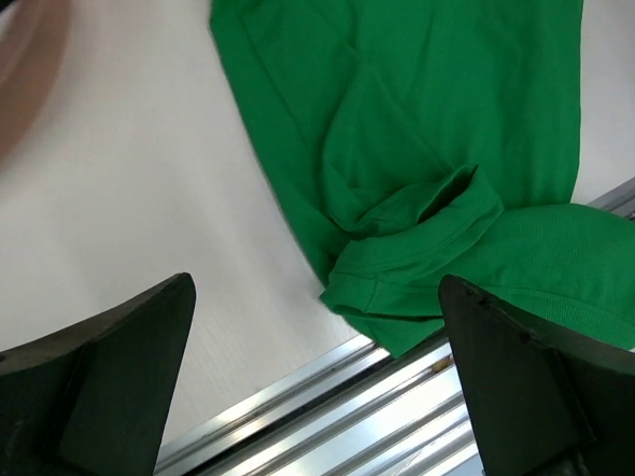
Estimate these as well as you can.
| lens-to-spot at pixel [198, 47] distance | 329 millimeters |
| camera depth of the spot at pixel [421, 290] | 299 millimeters |
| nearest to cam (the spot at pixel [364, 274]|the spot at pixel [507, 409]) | the spot at pixel [507, 409] |
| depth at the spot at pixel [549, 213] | 307 millimeters |
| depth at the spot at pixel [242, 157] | 326 millimeters |
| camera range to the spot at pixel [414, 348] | 330 millimeters |
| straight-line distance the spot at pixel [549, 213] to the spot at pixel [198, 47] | 298 millimeters |
